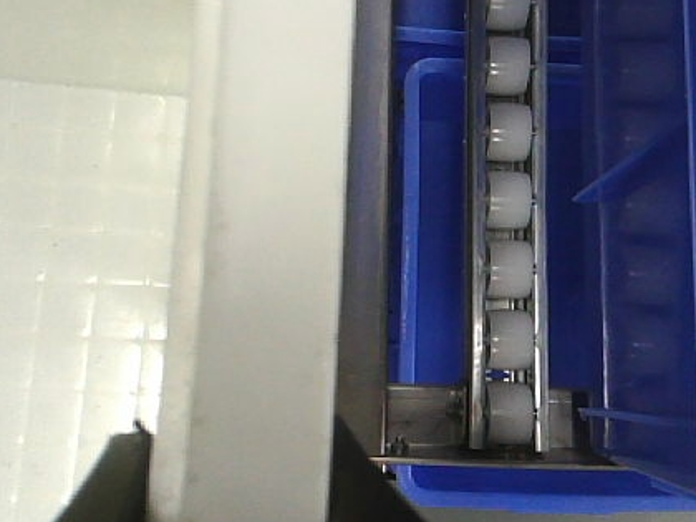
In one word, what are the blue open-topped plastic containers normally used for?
Storage
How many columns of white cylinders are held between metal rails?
One
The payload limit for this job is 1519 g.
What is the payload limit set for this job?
1519 g
From the camera, how far is the roller lane at (511, 176)?
Approximately 41.0 centimetres
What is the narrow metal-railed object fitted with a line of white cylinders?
A roller track
